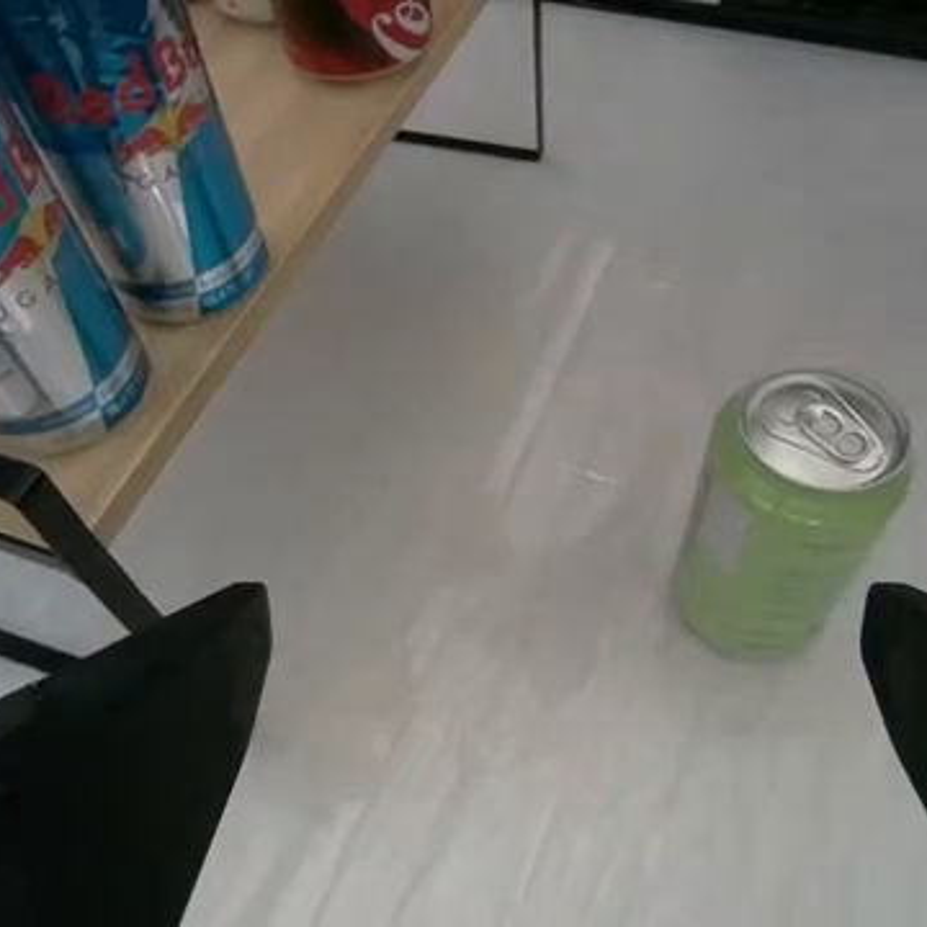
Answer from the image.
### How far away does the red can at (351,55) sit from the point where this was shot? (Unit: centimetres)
31.4 centimeters

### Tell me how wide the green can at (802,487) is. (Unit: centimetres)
6.0 centimeters

